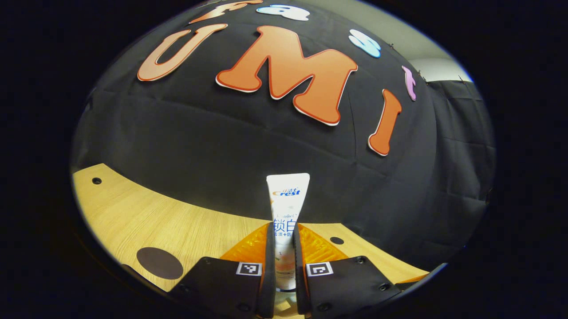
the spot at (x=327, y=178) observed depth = 47.8 cm
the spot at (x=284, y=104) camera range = 36.2 cm
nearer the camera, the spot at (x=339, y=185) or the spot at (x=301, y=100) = the spot at (x=301, y=100)
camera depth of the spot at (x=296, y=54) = 31.2 cm
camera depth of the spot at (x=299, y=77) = 34.2 cm
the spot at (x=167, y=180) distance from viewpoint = 31.4 cm
